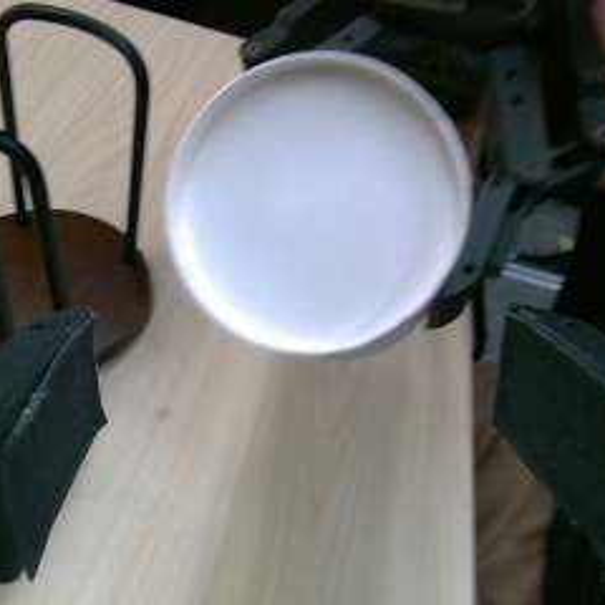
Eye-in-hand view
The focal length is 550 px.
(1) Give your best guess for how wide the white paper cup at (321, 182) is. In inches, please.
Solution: ~2.2 inches
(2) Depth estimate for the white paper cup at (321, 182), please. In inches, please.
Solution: ~3.9 inches
